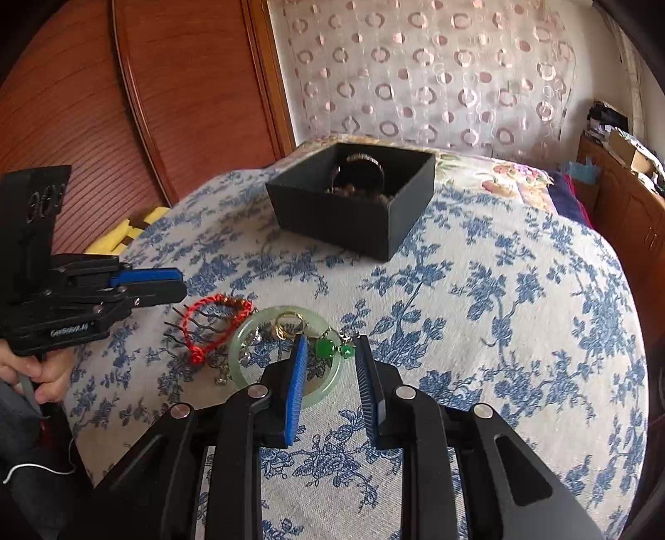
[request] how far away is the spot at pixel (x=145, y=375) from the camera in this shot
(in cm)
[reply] 16.1 centimeters
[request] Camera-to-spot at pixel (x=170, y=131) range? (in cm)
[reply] 69.3 centimeters
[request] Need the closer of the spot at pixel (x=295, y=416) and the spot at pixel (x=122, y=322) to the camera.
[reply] the spot at pixel (x=295, y=416)
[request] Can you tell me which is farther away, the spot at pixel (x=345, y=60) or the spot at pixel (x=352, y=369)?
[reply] the spot at pixel (x=345, y=60)
